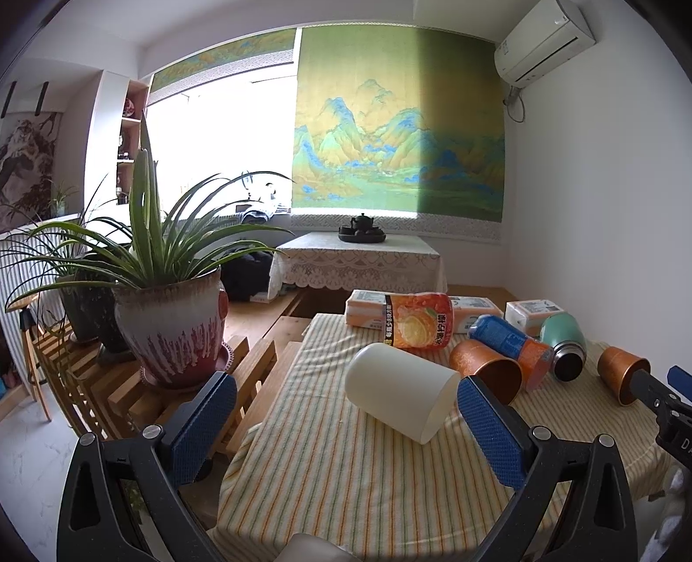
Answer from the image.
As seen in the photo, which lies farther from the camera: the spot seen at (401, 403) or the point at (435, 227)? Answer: point at (435, 227)
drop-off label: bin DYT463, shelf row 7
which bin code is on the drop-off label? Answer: DYT463
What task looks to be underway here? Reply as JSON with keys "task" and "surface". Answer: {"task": "picking up or sorting items lying on the table", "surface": "table with a striped cloth"}
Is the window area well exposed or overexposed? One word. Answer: Overexposed
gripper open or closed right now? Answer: Open, jaws wide apart
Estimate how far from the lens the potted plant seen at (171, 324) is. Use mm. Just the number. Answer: 244
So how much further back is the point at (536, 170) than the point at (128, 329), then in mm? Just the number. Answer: 1026
